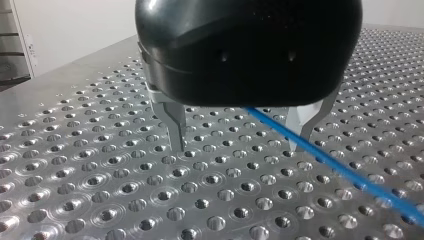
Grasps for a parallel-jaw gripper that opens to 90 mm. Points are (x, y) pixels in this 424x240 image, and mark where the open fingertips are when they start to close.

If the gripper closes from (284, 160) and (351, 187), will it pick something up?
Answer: No

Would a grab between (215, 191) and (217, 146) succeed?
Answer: No

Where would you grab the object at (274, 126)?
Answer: [[310, 154], [321, 196]]

